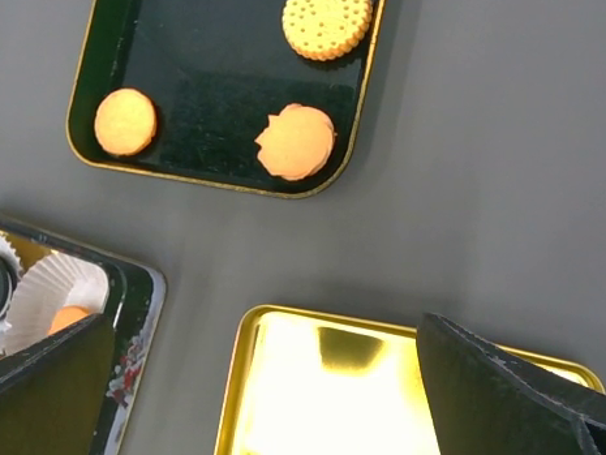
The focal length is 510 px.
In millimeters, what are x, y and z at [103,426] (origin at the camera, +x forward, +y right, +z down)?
(272, -111, 111)

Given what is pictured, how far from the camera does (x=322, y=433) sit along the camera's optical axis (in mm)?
264

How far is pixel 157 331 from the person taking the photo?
0.300 metres

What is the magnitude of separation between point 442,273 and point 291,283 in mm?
80

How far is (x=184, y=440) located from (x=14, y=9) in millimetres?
329

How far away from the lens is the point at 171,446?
11.30 inches

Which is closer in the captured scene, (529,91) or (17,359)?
(17,359)

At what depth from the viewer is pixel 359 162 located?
28.2 centimetres

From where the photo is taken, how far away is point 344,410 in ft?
0.863

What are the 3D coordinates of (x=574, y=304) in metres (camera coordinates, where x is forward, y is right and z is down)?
(0.243, 0.127, 0.036)

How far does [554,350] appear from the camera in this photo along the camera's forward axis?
242 mm

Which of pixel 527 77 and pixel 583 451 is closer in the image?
pixel 583 451

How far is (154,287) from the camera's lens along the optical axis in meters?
0.291

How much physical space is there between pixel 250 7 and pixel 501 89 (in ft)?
0.501

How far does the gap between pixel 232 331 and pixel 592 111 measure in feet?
0.706

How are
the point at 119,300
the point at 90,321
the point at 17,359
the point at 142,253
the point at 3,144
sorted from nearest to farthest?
the point at 17,359, the point at 90,321, the point at 119,300, the point at 142,253, the point at 3,144

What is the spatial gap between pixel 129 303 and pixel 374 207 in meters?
0.140

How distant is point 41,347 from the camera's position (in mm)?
107

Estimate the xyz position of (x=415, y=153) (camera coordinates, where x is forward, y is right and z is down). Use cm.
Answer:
(27.4, 5.9, -3.9)

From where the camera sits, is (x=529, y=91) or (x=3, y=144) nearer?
(x=529, y=91)

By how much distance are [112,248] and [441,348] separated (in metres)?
0.244

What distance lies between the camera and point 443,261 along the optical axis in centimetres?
26.2

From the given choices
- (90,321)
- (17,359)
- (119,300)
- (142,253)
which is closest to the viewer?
(17,359)
